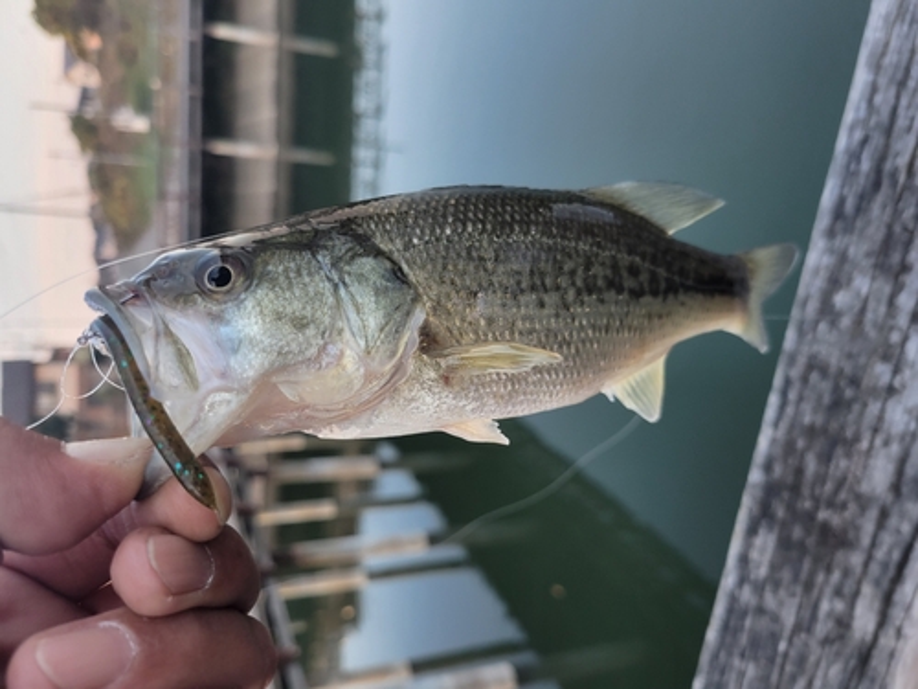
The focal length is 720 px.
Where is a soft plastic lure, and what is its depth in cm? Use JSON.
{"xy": [155, 416], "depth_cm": 21.7}
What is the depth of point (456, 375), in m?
0.28
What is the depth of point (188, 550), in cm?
25.2
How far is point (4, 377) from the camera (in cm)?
28.1
